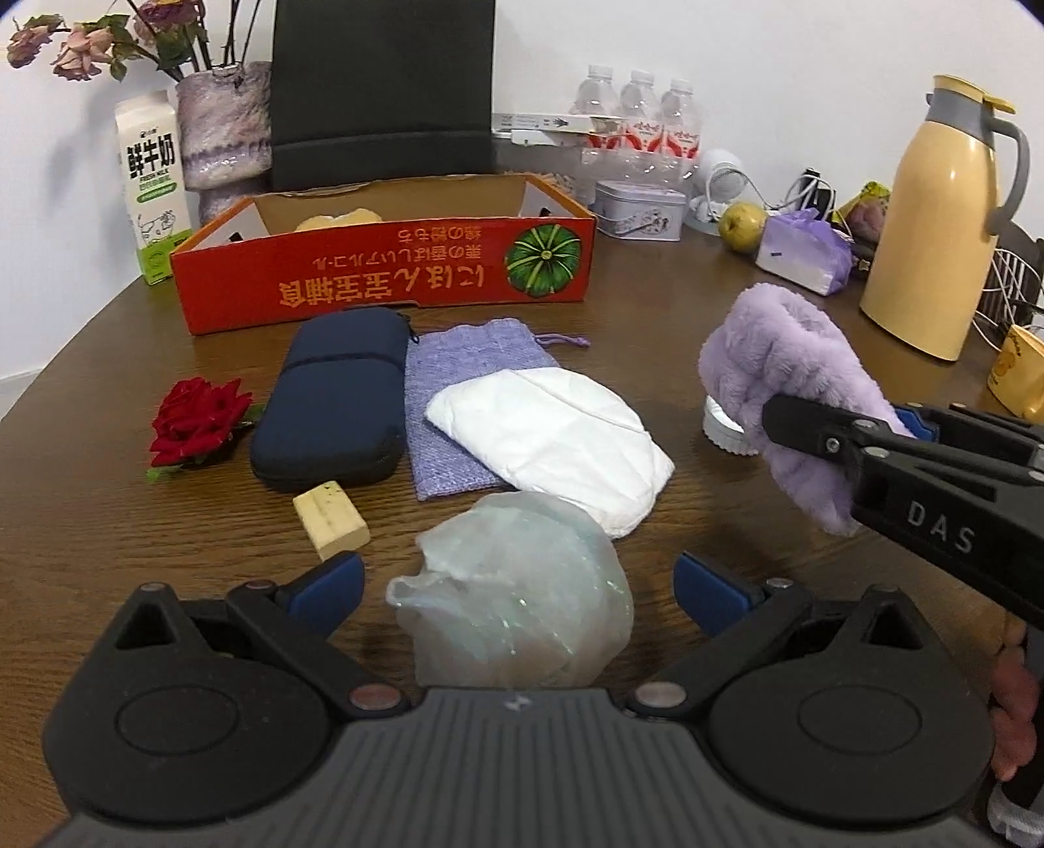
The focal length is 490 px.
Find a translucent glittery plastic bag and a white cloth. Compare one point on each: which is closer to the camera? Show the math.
Translucent glittery plastic bag: pixel (520, 596), depth ≈ 10.8 cm
White cloth: pixel (552, 431), depth ≈ 22.2 cm
Depths: 10.8 < 22.2
Answer: translucent glittery plastic bag
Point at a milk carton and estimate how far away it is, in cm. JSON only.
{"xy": [161, 233], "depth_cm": 42.0}
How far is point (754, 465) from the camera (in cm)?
23.7
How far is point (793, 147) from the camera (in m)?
0.627
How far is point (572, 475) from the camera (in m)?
0.205
